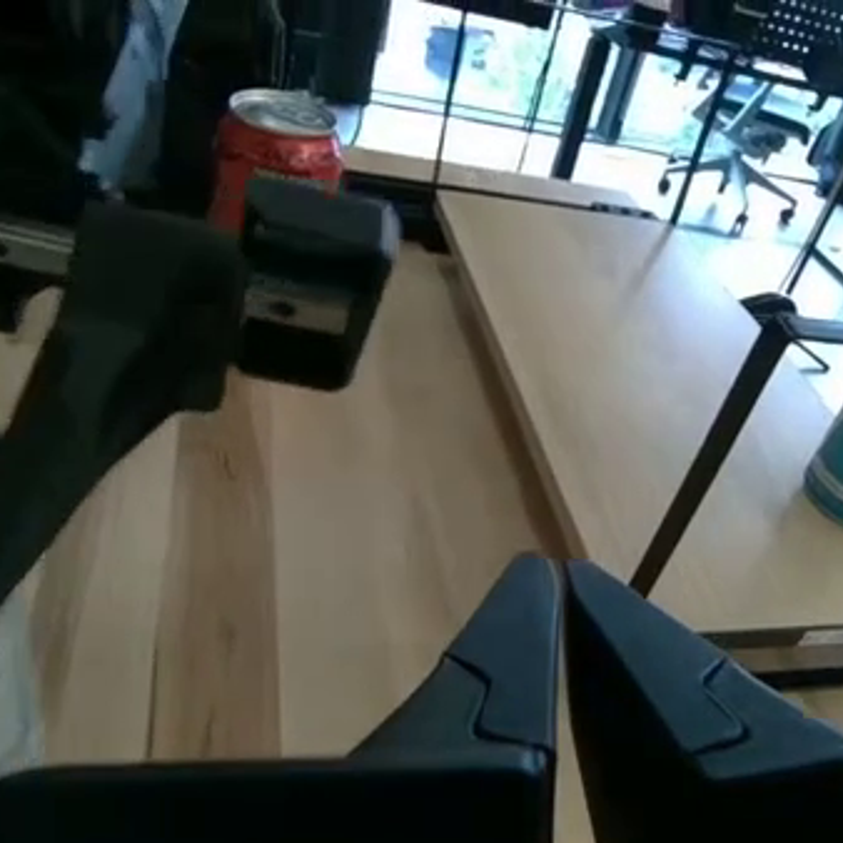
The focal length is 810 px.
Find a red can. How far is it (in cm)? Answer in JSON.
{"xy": [275, 128], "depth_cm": 39.7}
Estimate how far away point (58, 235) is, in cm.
17.2
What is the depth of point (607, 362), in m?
0.453
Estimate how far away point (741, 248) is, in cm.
317.6
